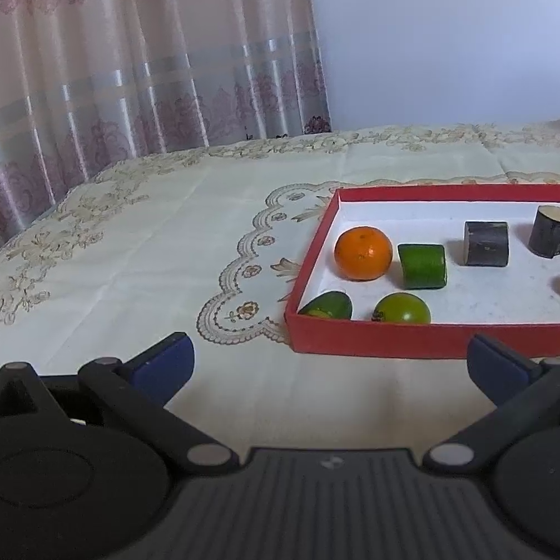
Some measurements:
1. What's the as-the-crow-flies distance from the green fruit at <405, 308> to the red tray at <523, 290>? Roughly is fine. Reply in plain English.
The straight-line distance between the green fruit at <405, 308> and the red tray at <523, 290> is 108 millimetres.
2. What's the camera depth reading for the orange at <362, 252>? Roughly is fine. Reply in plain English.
The camera is separated from the orange at <362, 252> by 305 millimetres.
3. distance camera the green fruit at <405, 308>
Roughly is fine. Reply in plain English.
The camera is separated from the green fruit at <405, 308> by 245 millimetres.
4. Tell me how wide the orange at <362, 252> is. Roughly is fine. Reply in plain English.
Width-wise, the orange at <362, 252> comes in at 44 millimetres.
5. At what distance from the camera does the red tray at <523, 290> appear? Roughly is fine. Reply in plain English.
The range from the camera to the red tray at <523, 290> is 287 millimetres.
